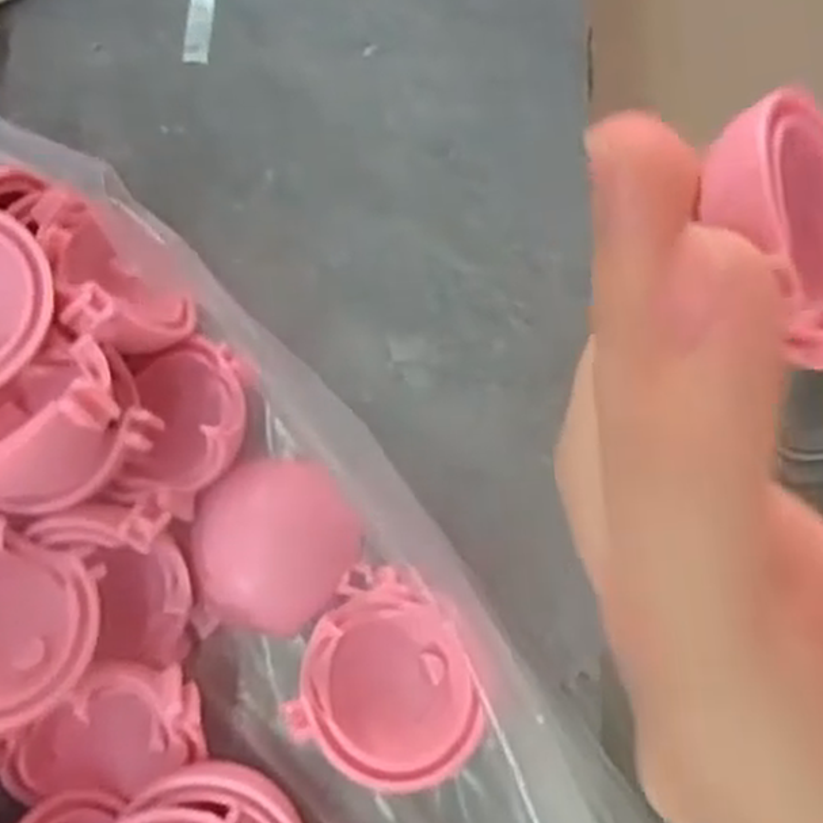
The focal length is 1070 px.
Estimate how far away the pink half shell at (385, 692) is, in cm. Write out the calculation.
Edge pixels: (449, 608), (336, 769)
True size ≈ 3.1 cm
Size in pixels = √((449 - 336)² + (769 - 608)²) = 197 px
Depth = focal length × true size / size in pixels = 1070 × 3.1 / 197 = 16.8 cm
